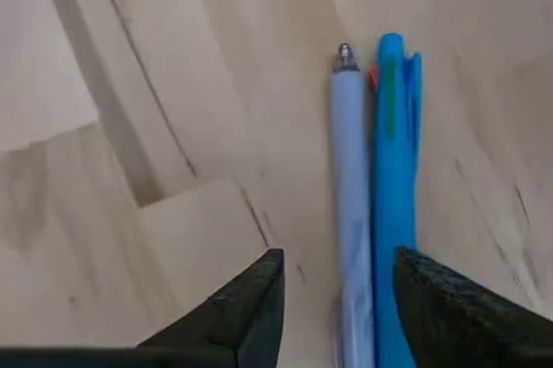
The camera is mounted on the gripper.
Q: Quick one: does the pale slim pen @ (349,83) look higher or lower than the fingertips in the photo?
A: Higher
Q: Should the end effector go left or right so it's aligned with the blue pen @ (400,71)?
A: Right
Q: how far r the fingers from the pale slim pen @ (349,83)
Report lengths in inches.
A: 2.3 inches
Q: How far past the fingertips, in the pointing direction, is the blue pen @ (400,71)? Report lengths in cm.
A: 4.2 centimeters
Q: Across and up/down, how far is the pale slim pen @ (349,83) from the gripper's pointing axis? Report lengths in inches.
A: 0.2 inches to the right, 1.8 inches up
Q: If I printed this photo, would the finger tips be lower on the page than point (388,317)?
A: No
